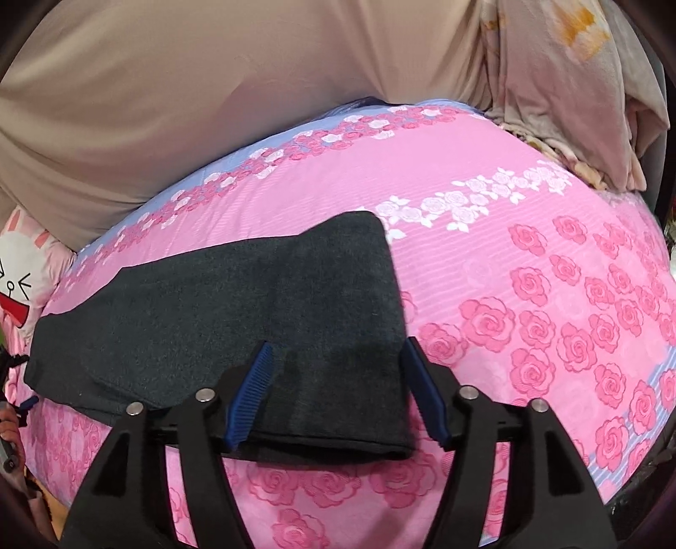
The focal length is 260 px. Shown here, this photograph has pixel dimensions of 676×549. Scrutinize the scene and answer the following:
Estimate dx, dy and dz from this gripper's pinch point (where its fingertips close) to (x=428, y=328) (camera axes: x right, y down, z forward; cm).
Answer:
(5.5, -0.5, 1.7)

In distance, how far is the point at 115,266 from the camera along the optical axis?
1.109 feet

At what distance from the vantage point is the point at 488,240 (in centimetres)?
17.8

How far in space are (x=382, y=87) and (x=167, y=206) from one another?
482 mm

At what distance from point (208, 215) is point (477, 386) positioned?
35.6 cm

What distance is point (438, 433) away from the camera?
2.45 inches

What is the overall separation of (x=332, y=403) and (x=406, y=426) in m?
0.036

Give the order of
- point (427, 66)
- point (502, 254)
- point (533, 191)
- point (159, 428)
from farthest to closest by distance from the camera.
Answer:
point (427, 66), point (533, 191), point (502, 254), point (159, 428)

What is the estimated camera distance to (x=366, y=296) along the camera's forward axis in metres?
0.150

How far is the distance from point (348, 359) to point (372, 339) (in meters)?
0.016

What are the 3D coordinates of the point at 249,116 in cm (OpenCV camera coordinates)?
(-16.4, -30.9, 41.5)

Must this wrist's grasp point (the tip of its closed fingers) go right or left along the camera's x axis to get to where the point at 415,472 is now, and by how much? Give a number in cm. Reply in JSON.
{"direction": "right", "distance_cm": 3.7}

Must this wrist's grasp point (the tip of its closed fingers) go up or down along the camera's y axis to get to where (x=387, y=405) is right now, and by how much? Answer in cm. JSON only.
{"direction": "down", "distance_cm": 2.3}

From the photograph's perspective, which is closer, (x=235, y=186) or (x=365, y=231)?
(x=365, y=231)

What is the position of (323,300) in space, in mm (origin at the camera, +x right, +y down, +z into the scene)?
(-7, 14, 156)

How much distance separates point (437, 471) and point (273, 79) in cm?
54.9

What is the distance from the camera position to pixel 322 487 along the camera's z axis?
9.8 centimetres

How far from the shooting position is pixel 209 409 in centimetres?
6.6

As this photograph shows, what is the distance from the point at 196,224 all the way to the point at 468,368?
0.353 m

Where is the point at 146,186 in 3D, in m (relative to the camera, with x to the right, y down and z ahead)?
(-0.442, -0.212, 0.465)

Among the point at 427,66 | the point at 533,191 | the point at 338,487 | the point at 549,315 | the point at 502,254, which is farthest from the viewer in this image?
the point at 427,66

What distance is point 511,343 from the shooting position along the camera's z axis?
0.122 meters

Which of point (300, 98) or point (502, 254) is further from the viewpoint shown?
point (300, 98)

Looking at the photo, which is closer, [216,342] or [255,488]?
[255,488]

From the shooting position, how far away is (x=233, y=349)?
154 mm

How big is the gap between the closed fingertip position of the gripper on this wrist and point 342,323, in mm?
17

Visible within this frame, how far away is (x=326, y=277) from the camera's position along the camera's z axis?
16.6 cm
